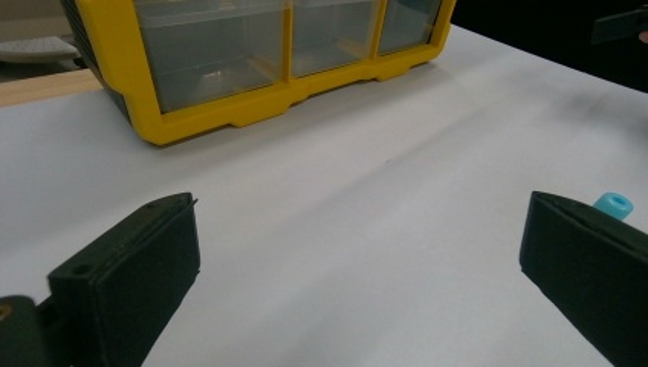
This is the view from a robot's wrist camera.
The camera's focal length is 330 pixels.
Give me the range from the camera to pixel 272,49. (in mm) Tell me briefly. The estimated depth of pixel 272,49 from the camera is 284 mm.
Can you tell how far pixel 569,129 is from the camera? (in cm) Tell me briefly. The estimated depth of pixel 569,129 from the camera is 36.3 cm.
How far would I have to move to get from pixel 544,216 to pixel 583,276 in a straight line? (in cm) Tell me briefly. distance from pixel 544,216 to pixel 583,276 is roughly 1.6 cm
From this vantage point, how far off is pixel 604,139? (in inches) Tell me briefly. In camera coordinates, pixel 604,139 has a depth of 13.9 in.
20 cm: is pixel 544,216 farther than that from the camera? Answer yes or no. no
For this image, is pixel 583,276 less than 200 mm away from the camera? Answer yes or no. yes
